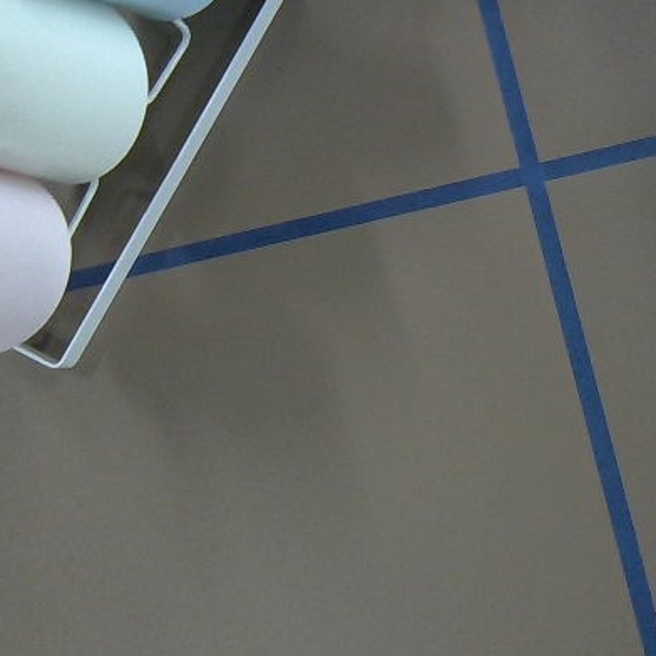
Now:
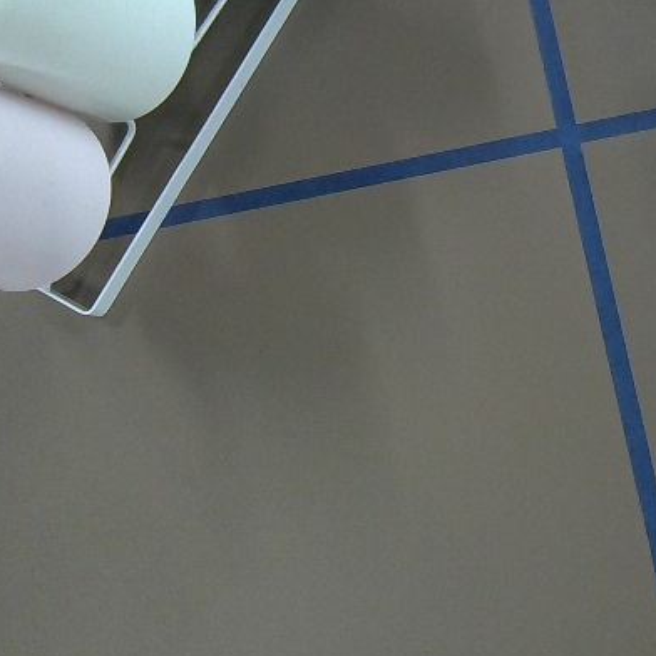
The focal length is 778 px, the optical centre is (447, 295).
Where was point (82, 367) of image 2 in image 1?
[54, 420]
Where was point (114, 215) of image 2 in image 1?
[80, 266]
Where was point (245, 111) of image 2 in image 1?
[208, 159]
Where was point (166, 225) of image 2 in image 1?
[132, 275]
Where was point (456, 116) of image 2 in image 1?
[418, 158]
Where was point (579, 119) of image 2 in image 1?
[542, 158]
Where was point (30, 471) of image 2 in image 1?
[5, 525]
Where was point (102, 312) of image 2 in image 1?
[72, 363]
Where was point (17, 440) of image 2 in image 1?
out of view
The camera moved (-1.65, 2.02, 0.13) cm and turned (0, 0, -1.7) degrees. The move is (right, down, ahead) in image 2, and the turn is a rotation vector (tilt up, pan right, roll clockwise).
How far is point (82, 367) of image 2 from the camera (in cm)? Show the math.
Same point in image 1: (54, 420)
Lens distortion: small
Without the rotation = (54, 420) rotated by (0, 0, 1.7) degrees = (50, 408)
Disparity in y = 408 - 367 = 41 px
Pixels from centre = 408 - 295 = 113 px
Depth = (focal length × move down - pixels from centre × move ahead) / disparity = (778 × 2.02 - 113 × 0.13) / 41 = (1571.56 - 14.69) / 41 = 1556.87 / 41 = 38.0 cm
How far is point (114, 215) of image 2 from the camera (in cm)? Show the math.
Same point in image 1: (80, 266)
Lens distortion: small
Without the rotation = (80, 266) rotated by (0, 0, 1.7) degrees = (81, 255)
Disparity in y = 255 - 215 = 40 px
Pixels from centre = 255 - 295 = -40 px
Depth = (focal length × move down - pixels from centre × move ahead) / disparity = (778 × 2.02 - (-40) × 0.13) / 40 = (1571.56 - (-5.2)) / 40 = 1576.76 / 40 = 39.4 cm
